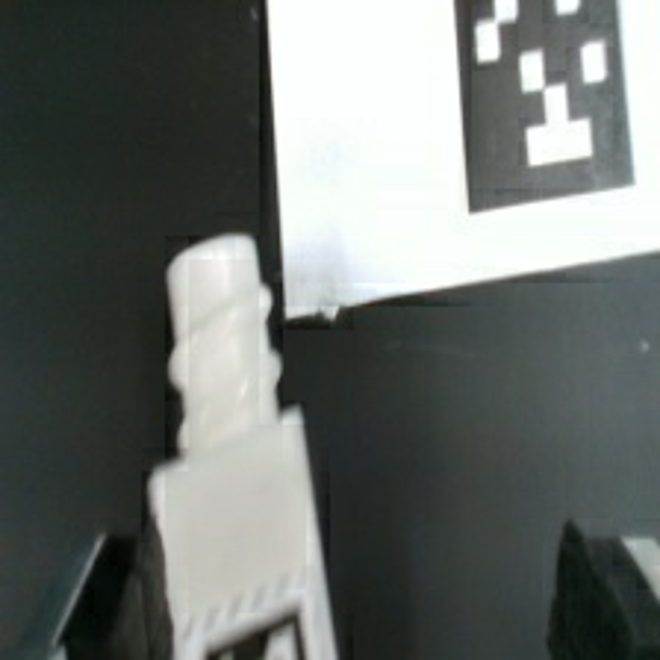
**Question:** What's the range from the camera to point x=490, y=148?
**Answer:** 129 mm

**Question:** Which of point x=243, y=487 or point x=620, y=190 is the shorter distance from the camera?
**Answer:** point x=243, y=487

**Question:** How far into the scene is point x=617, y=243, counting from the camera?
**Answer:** 128 mm

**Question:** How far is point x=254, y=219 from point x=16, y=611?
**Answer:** 82 mm

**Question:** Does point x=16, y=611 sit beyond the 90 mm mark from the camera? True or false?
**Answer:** true

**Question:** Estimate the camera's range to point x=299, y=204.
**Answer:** 127 mm

